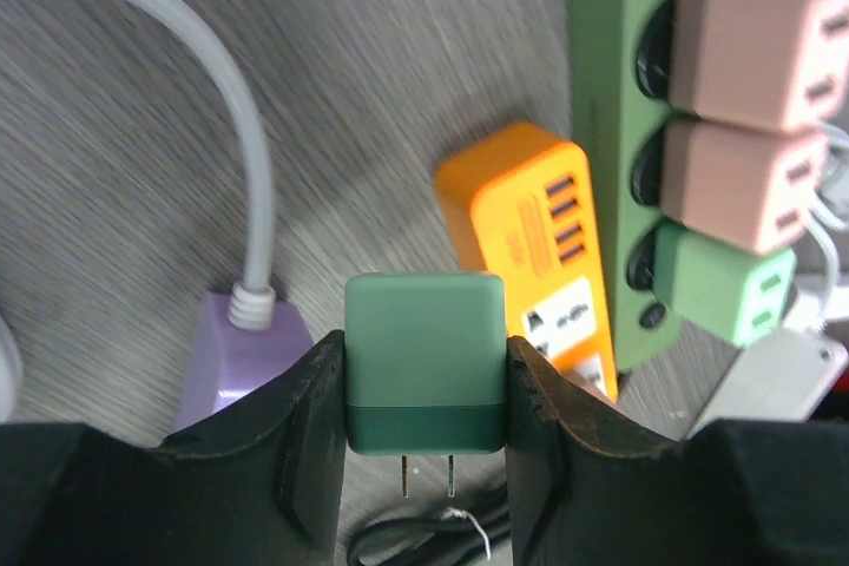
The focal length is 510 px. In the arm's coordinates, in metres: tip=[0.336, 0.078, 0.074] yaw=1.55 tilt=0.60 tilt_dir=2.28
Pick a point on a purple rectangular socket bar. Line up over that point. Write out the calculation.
Purple rectangular socket bar: pixel (242, 359)
Spot straight below the gripper: (422, 347)
Error right in the image ≈ -0.048 m
Error up in the image ≈ -0.001 m
Image right, in the arm's axes = (cos(yaw), sin(yaw)) = (cos(1.55), sin(1.55)) = (0.021, 1.000)
Image up, in the arm's axes = (-sin(yaw), cos(yaw)) = (-1.000, 0.021)
Move = error right · image right + error up · image up = -0.048 · (0.021, 1.000) + (-0.001) · (-1.000, 0.021) = (0.000, -0.048) m
Goal = tip + move = (0.336, 0.078) + (0.000, -0.048) = (0.336, 0.030) m
Length of the move = √(0.000² + (-0.048)²) = 0.048 m
Lined up before the move (within 0.02 m)? 0.048 ≥ 0.02, so no
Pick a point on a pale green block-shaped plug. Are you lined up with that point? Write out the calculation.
Pale green block-shaped plug: pixel (721, 285)
Spot straight below the gripper: (422, 347)
Error right in the image ≈ 0.126 m
Error up in the image ≈ -0.006 m (measured in the arm's xy plane; from this camera angle, the point appears above the landing spot)
Image right, in the arm's axes = (cos(yaw), sin(yaw)) = (cos(1.55), sin(1.55)) = (0.021, 1.000)
Image up, in the arm's axes = (-sin(yaw), cos(yaw)) = (-1.000, 0.021)
Move = error right · image right + error up · image up = 0.126 · (0.021, 1.000) + (-0.006) · (-1.000, 0.021) = (0.009, 0.126) m
Goal = tip + move = (0.336, 0.078) + (0.009, 0.126) = (0.345, 0.204) m
Length of the move = √(0.009² + 0.126²) = 0.126 m
Lined up (within 0.02 m)? 0.126 ≥ 0.02, so no
